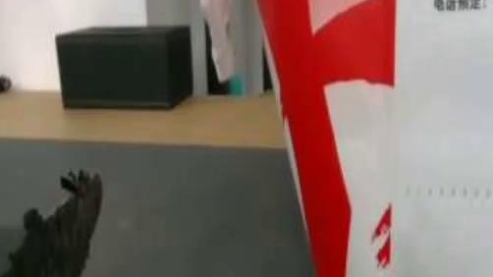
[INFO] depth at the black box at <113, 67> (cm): 80
